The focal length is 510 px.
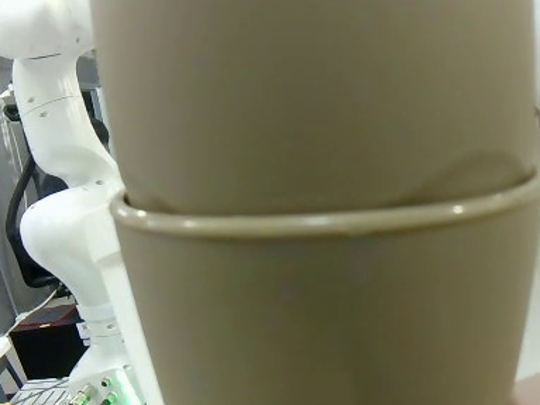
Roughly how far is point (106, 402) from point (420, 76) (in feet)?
2.822

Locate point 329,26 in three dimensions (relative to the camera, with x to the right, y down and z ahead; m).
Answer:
(0.006, -0.020, 0.053)

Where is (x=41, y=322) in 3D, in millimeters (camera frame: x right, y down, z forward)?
(-1133, 562, 2257)

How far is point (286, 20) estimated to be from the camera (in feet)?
0.176

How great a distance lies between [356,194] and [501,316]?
0.102 feet

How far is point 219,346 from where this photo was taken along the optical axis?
6.7 centimetres

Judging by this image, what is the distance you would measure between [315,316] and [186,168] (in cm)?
2.4

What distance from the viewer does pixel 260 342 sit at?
0.064 meters

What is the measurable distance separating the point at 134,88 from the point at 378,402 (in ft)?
0.177

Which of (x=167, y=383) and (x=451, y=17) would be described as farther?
(x=167, y=383)

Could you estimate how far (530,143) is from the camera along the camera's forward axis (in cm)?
6.7

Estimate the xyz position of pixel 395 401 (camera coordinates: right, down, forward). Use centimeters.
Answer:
(1.7, 2.8, 6.5)

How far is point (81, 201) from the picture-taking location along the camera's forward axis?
2.414 feet

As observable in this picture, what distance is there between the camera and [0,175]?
4.229 metres

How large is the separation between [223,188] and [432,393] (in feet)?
0.134

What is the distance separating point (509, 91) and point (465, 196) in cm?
1.6

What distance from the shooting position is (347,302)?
0.197 ft

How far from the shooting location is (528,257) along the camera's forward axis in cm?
6.9

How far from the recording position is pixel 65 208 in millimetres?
712

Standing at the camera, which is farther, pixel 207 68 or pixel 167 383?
pixel 167 383
